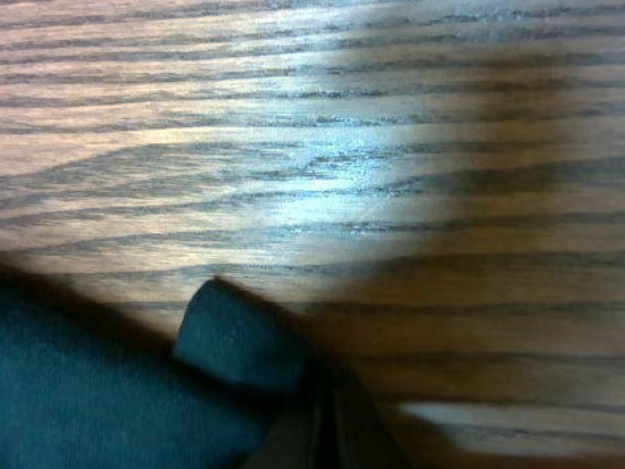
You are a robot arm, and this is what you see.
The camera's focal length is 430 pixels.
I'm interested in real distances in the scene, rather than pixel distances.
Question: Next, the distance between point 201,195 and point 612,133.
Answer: 78 millimeters.

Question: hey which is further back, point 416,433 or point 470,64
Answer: Point 416,433.

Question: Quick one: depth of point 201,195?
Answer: 92 millimeters.

